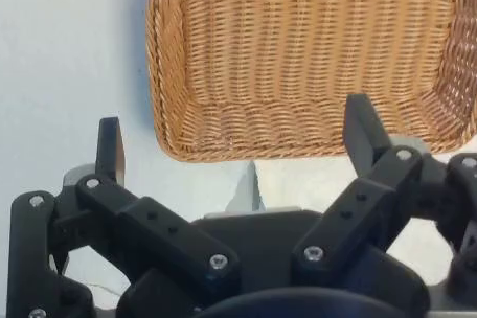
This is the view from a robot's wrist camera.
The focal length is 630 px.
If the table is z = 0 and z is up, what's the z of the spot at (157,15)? Its height is 6.7 centimetres.
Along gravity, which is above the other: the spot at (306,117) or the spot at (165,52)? The spot at (165,52) is higher.
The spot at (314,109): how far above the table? Its height is 1.8 centimetres.
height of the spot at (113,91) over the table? Its height is 0.0 centimetres.
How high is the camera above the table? It's 53.0 centimetres up.
